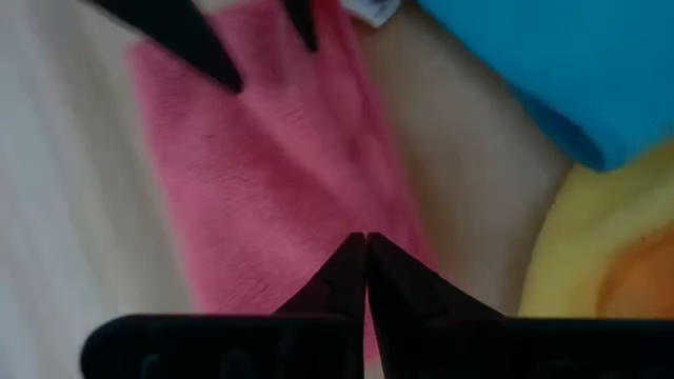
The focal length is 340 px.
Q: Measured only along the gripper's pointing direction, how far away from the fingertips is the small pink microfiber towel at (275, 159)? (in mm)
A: 42 mm.
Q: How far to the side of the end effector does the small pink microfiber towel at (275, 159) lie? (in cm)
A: Left: 3.7 cm.
